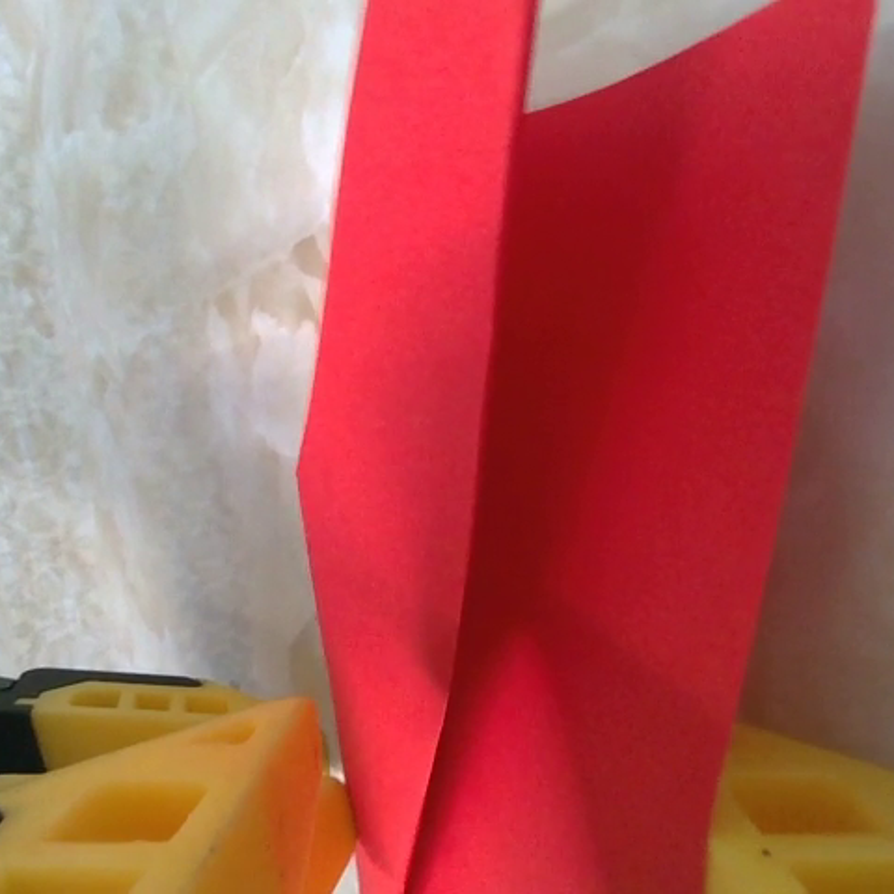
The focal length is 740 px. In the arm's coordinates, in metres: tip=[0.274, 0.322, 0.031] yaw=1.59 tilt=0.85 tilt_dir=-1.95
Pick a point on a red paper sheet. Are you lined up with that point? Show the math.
Red paper sheet: pixel (572, 293)
Spot straight below the gripper: (505, 713)
Error right in the picture ≈ 0.007 m
Error up in the picture ≈ 0.055 m
Picture right, in the arm's axes = (cos(yaw), sin(yaw)) = (cos(1.59), sin(1.59)) = (-0.019, 1.000)
Picture up, in the arm's axes = (-sin(yaw), cos(yaw)) = (-1.000, -0.019)
Move = error right * picture right + error up * picture up = 0.007 * (-0.019, 1.000) + 0.055 * (-1.000, -0.019) = (-0.055, 0.006) m
New position = tip + move = (0.274, 0.322) + (-0.055, 0.006) = (0.219, 0.328) m
Length of the move = sqrt((-0.055)^2 + 0.006^2) = 0.055 m
Lined up (within 0.02 m)? 0.055 >= 0.02, so no
